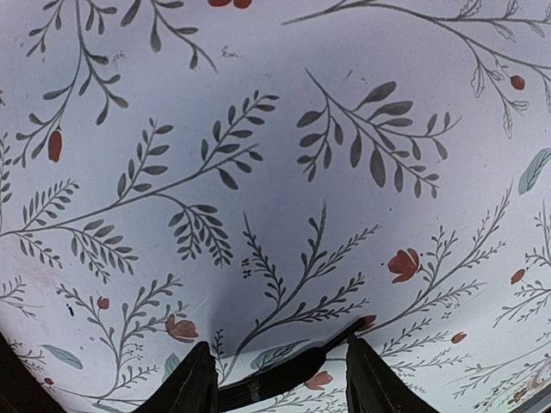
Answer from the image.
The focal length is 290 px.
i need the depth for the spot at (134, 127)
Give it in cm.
Around 8.0 centimetres.
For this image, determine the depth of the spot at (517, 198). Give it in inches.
Around 3.3 inches.
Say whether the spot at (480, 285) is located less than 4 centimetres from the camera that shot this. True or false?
False.
